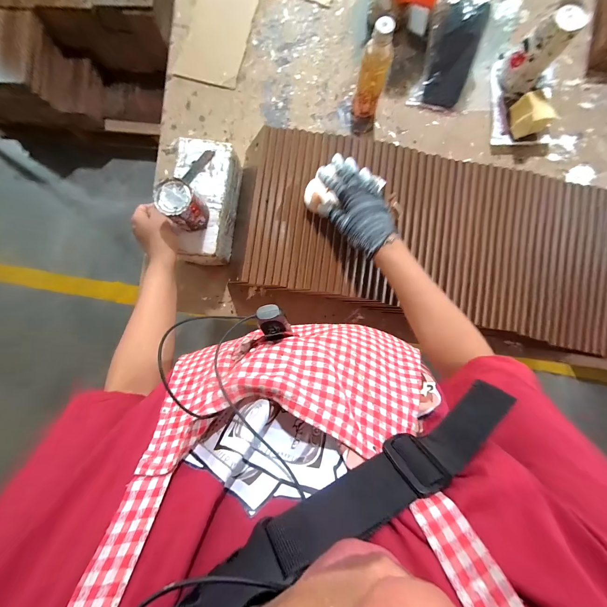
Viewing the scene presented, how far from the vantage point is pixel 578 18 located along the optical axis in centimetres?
47.0

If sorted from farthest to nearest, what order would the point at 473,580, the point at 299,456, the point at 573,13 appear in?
the point at 573,13 → the point at 299,456 → the point at 473,580

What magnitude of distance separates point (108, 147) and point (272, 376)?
6.425 feet

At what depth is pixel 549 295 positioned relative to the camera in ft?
1.58

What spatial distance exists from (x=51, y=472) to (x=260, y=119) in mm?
697

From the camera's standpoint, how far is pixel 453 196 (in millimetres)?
488

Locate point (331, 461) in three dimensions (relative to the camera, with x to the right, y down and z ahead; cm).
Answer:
(1.8, 10.4, 17.2)

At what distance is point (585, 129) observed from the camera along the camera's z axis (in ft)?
1.91

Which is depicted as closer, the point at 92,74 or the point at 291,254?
the point at 291,254

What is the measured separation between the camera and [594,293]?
47.3cm

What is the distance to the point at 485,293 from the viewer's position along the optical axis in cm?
47.6

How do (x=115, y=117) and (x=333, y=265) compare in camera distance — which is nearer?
(x=333, y=265)

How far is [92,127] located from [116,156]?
6.10 inches

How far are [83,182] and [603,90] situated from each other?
2.21 m

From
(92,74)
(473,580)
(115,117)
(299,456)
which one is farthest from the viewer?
(115,117)

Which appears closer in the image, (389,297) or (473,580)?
(473,580)

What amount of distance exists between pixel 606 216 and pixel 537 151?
0.21 meters

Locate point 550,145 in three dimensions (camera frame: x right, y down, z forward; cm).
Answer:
(56.0, -35.7, 59.2)

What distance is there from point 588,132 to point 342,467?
87.8 cm

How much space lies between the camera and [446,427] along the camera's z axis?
20.2 centimetres

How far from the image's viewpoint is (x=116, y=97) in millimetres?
1416

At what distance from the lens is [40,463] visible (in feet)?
0.82

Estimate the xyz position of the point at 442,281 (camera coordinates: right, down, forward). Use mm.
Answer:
(254, -40, 477)
